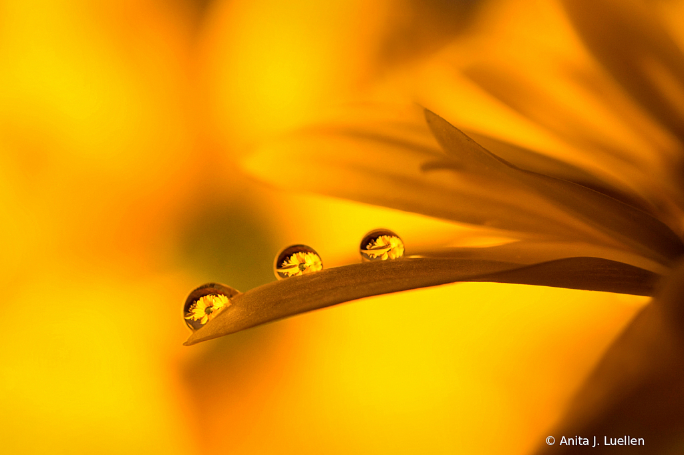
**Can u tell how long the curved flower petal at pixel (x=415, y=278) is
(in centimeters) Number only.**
2.4

